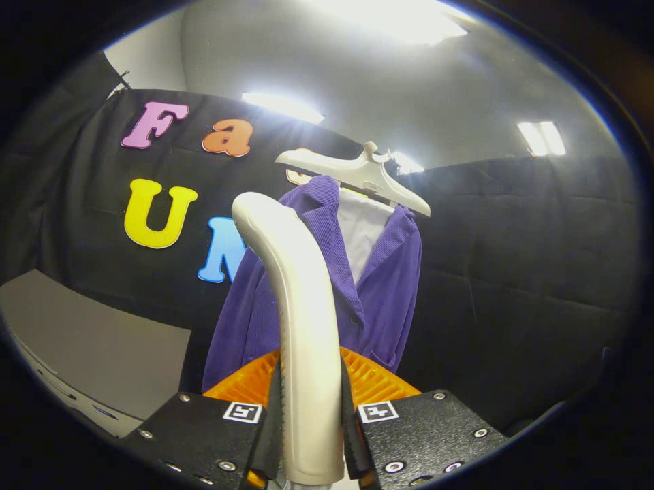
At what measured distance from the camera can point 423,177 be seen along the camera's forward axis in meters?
1.141

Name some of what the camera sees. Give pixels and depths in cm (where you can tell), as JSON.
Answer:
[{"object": "white shirt", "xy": [362, 229], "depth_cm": 42.6}, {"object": "white hanger", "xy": [355, 173]}, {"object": "garment steamer", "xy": [298, 299], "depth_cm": 11.3}, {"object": "purple corduroy jacket", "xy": [376, 299], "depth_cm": 41.7}]

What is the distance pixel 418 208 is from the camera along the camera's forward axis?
1.663 ft

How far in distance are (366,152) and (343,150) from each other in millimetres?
781

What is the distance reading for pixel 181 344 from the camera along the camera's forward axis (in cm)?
33.6

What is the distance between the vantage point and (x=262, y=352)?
0.348m

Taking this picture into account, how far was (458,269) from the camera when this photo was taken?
2.586ft

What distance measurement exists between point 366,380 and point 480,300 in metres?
0.795

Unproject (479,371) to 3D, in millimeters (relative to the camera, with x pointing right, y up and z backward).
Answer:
(549, -494, -516)

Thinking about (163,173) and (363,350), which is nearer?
(363,350)

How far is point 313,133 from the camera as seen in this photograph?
3.410 ft

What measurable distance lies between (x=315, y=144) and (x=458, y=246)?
34.46 inches

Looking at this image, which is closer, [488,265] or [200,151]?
[488,265]

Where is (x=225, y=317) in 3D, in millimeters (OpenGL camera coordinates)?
(-178, -146, -346)

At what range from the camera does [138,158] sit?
0.616 metres

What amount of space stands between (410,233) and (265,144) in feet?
2.729

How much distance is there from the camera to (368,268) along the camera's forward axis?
1.313 ft

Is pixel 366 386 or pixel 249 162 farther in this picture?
pixel 249 162
